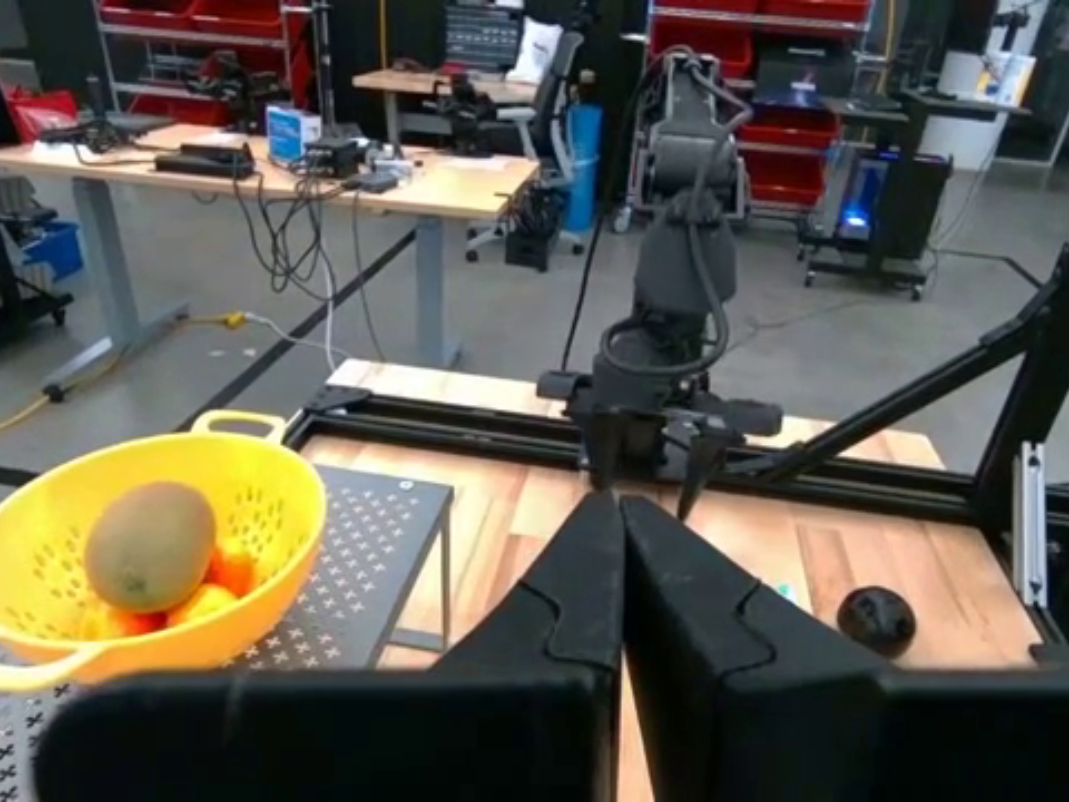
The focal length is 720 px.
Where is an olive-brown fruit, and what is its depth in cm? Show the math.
Location: (154, 531)
Opposite edges: (150, 484), (150, 611)
Span in the image = 611 − 484 = 127 px
Actual span ≈ 5.8 cm
Distance = focal length × actual span ÷ span in the image = 720 × 5.8 ÷ 127 = 32.9 cm
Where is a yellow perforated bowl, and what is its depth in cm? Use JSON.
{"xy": [25, 593], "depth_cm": 32.9}
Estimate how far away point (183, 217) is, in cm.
404.4
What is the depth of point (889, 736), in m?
0.04
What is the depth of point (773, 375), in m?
2.88
